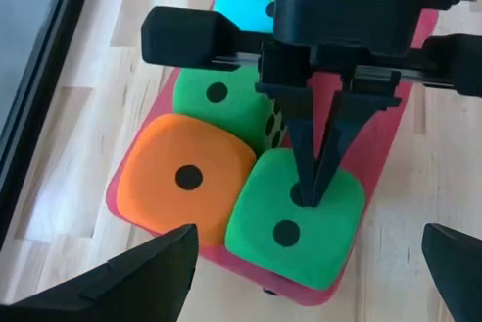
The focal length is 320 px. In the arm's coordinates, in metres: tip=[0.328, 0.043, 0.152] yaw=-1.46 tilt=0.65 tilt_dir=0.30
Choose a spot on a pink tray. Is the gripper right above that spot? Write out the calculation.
Pink tray: pixel (364, 158)
Spot straight below the gripper: (321, 251)
Offset right in the picture ≈ 0.032 m
Offset up in the picture ≈ 0.066 m
Picture right, in the arm's axes = (cos(yaw), sin(yaw)) = (cos(-1.46), sin(-1.46)) = (0.111, -0.994)
Picture up, in the arm's axes = (-sin(yaw), cos(yaw)) = (0.994, 0.111)
Move = offset right × picture right + offset up × picture up = 0.032 × (0.111, -0.994) + 0.066 × (0.994, 0.111) = (0.069, -0.024) m
Goal = tip + move = (0.328, 0.043) + (0.069, -0.024) = (0.397, 0.019) m
Length of the move = √(0.069² + (-0.024)²) = 0.073 m
Lined up (within 0.02 m)? 0.073 ≥ 0.02, so no
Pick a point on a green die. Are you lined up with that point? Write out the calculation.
Green die: pixel (291, 239)
Spot straight below the gripper: (321, 251)
Offset right in the picture ≈ -0.018 m
Offset up in the picture ≈ 0.007 m
Picture right, in the arm's axes = (cos(yaw), sin(yaw)) = (cos(-1.46), sin(-1.46)) = (0.111, -0.994)
Picture up, in the arm's axes = (-sin(yaw), cos(yaw)) = (0.994, 0.111)
Move = offset right × picture right + offset up × picture up = -0.018 × (0.111, -0.994) + 0.007 × (0.994, 0.111) = (0.005, 0.019) m
Goal = tip + move = (0.328, 0.043) + (0.005, 0.019) = (0.333, 0.062) m
Length of the move = √(0.005² + 0.019²) = 0.01965 m
Lined up (within 0.02 m)? 0.01965 < 0.02, so yes
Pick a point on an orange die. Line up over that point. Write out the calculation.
Orange die: pixel (190, 162)
Spot straight below the gripper: (321, 251)
Offset right in the picture ≈ -0.085 m
Offset up in the picture ≈ 0.058 m
Picture right, in the arm's axes = (cos(yaw), sin(yaw)) = (cos(-1.46), sin(-1.46)) = (0.111, -0.994)
Picture up, in the arm's axes = (-sin(yaw), cos(yaw)) = (0.994, 0.111)
Move = offset right × picture right + offset up × picture up = -0.085 × (0.111, -0.994) + 0.058 × (0.994, 0.111) = (0.048, 0.091) m
Goal = tip + move = (0.328, 0.043) + (0.048, 0.091) = (0.376, 0.134) m
Length of the move = √(0.048² + 0.091²) = 0.103 m
Lined up before moving (within 0.02 m)? 0.103 ≥ 0.02, so no
